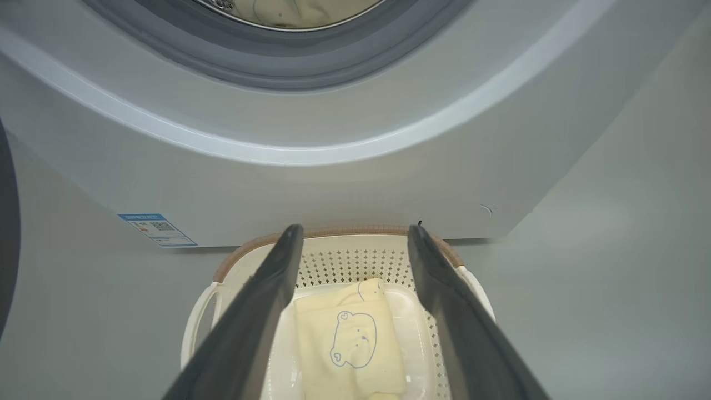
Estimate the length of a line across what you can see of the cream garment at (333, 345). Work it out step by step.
True size ≈ 12.8 cm
Opposite edges: (299, 350), (396, 337)
Size in pixels = √((396 - 299)² + (350 - 337)²) = 98 px
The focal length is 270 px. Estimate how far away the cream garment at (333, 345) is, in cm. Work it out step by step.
Depth = focal length · true size / size in pixels = 270 · 12.8 / 98 = 35.3 cm
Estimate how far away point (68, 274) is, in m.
0.430
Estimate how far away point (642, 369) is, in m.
0.361
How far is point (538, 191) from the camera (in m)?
0.341
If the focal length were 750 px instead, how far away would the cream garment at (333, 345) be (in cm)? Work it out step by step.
Depth = focal length · true size / size in pixels = 750 · 12.8 / 98 = 98.0 cm
